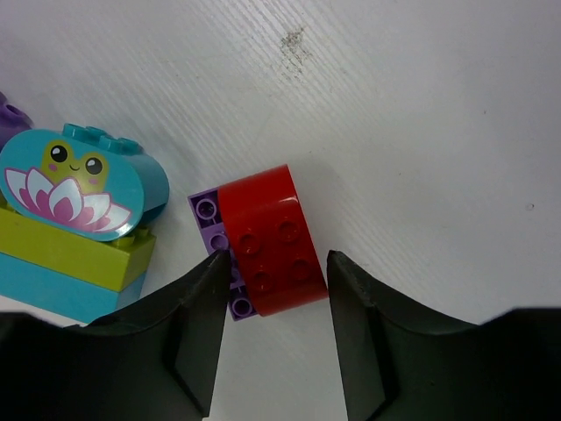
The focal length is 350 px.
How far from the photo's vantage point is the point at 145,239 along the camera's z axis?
0.164 metres

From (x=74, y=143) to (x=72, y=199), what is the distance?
23mm

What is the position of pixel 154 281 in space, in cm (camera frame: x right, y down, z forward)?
(-6.4, 3.7, 17.8)

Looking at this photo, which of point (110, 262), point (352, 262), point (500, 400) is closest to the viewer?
point (500, 400)

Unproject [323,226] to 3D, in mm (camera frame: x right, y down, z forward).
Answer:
(23, 9, 172)

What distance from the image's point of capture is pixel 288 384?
0.611ft

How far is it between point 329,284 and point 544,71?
0.464ft

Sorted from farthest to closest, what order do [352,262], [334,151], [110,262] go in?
1. [334,151]
2. [110,262]
3. [352,262]

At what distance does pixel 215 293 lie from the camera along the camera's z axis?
0.119 metres

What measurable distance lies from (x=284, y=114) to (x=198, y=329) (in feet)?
0.351

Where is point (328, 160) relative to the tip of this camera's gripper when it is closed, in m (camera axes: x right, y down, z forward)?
(0.024, -0.044, 0.018)

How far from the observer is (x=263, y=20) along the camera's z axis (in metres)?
0.157

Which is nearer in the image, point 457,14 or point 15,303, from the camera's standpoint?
point 457,14

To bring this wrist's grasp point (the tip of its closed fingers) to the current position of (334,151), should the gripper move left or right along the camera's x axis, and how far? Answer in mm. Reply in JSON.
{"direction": "right", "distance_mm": 27}

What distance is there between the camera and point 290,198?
13.3 centimetres

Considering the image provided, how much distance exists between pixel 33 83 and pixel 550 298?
0.279 metres

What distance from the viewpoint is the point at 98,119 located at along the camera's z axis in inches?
6.52

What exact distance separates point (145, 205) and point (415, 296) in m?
0.139

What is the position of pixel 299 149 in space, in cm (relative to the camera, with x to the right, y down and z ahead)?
(1.1, -2.9, 16.6)

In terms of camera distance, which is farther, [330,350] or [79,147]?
[330,350]

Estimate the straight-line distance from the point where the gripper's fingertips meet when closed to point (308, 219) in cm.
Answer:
3.2

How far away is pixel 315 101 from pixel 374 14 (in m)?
0.047

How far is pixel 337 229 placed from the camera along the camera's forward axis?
172 millimetres

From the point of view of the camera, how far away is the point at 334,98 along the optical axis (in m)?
0.162

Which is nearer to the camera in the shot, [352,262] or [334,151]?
[352,262]

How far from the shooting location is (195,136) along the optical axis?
0.166 metres

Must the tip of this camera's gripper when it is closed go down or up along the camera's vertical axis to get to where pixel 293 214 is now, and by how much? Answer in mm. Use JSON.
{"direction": "up", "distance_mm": 19}
